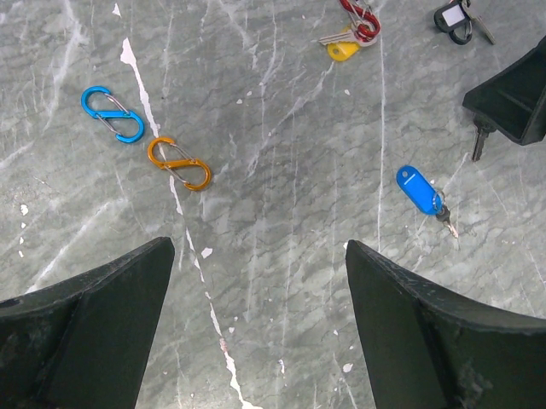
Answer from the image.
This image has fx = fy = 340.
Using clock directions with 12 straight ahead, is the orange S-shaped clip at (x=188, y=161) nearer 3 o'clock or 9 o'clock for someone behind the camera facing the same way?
9 o'clock
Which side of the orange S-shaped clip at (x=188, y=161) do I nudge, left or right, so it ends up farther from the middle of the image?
right
